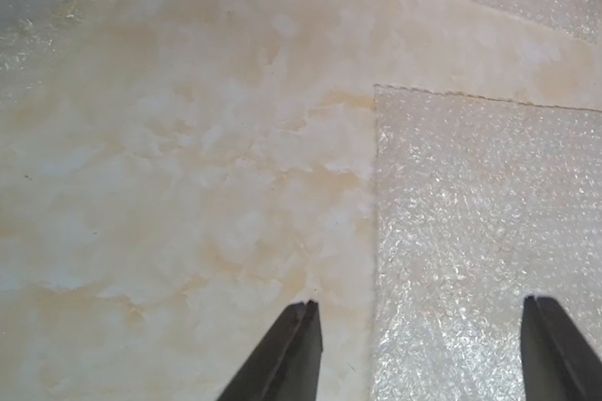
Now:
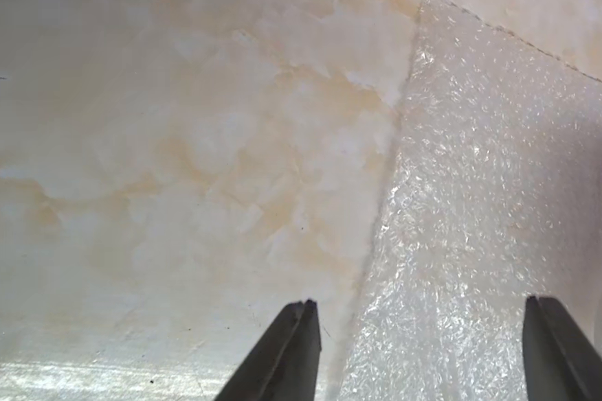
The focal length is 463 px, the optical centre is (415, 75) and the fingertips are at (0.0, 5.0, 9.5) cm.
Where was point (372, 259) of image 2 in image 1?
[377, 302]
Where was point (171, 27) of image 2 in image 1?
[193, 169]
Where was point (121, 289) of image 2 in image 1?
[192, 359]
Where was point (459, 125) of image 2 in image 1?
[424, 180]
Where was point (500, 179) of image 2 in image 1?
[476, 214]
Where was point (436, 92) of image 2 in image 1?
[399, 160]
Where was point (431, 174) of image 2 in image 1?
[409, 225]
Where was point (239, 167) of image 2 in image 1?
[258, 255]
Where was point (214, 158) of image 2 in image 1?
[238, 252]
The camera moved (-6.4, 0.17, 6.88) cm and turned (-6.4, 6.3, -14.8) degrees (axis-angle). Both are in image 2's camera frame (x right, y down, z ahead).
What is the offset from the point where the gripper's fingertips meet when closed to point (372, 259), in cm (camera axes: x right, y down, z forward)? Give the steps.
In image 1: (377, 302)
Lens distortion: small
Corrected for the turn = (377, 302) rotated by (6.4, -6.3, 14.8) degrees = (279, 223)
Disparity in x = 279 - 372 = -93 px
Pixels from centre = 279 - 415 = -136 px
Depth = (focal length · move right - pixels from centre · move ahead) / disparity = (463 · (-6.4) - (-136) · 6.88) / (-93) = (-2963.2 - (-935.68)) / (-93) = -2027.52 / (-93) = 21.8 cm
Right of the camera ≈ -2.0 cm
Down from the camera ≈ 8.1 cm
From the fingertips = (right, down, depth) - fingertips = (-2.0, 8.1, 21.8) - (0.0, 5.0, 9.5) = (-2.0, 3.1, 12.3) cm
If I closed now, would that point be between the fingertips? no
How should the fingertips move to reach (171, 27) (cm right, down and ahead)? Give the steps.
In image 1: (193, 169)
Lens distortion: small
Corrected for the turn = (193, 169) rotated by (6.4, -6.3, 14.8) degrees = (118, 52)
Disparity in x = 118 - 171 = -53 px
Pixels from centre = 118 - 415 = -297 px
Depth = (focal length · move right - pixels from centre · move ahead) / disparity = (463 · (-6.4) - (-297) · 6.88) / (-53) = (-2963.2 - (-2043.36)) / (-53) = -919.84 / (-53) = 17.4 cm
Right of the camera = (x - centre x) · depth / focal length = (171 - 415) · 17.4 / 463 = -9.2 cm
Down from the camera = (y - centre y) · depth / focal length = (27 - 75) · 17.4 / 463 = -1.8 cm
From the fingertips = (right, down, depth) - fingertips = (-9.2, -1.8, 17.4) - (0.0, 5.0, 9.5) = (-9.2, -6.8, 7.9) cm
If I closed now, would that point be between the fingertips? no
